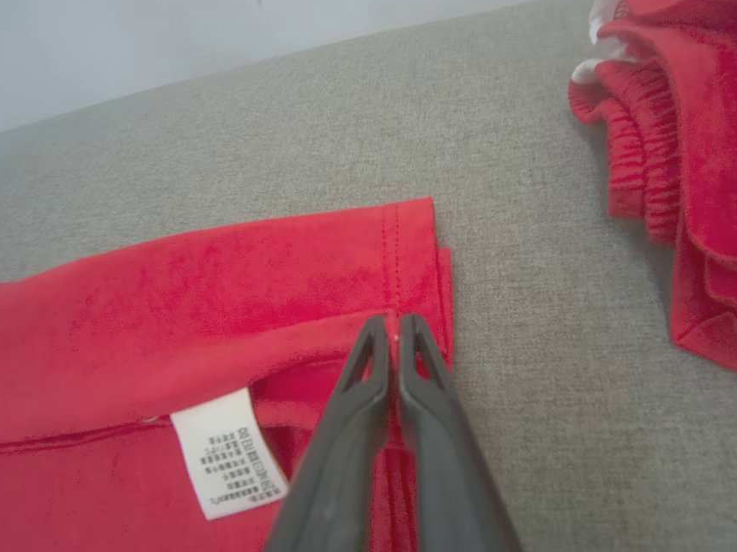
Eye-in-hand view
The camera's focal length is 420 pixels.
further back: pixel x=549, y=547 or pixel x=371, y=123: Pixel x=371, y=123
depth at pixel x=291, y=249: 5.8 inches
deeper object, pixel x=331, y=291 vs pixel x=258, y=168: Pixel x=258, y=168
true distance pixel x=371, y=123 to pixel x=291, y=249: 3.7 inches
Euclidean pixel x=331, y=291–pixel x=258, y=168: 4.1 inches
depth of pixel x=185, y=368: 5.1 inches
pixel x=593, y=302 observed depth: 4.7 inches
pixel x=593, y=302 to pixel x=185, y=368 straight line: 4.8 inches
